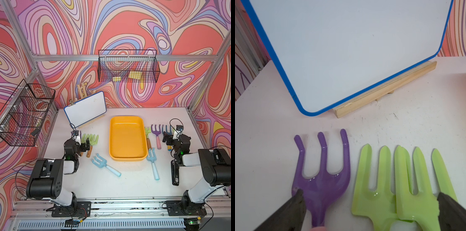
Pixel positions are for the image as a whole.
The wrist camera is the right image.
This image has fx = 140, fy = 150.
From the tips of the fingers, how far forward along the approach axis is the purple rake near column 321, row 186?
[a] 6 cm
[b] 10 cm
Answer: [a]
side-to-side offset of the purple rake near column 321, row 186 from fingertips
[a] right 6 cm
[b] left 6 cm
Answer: [b]
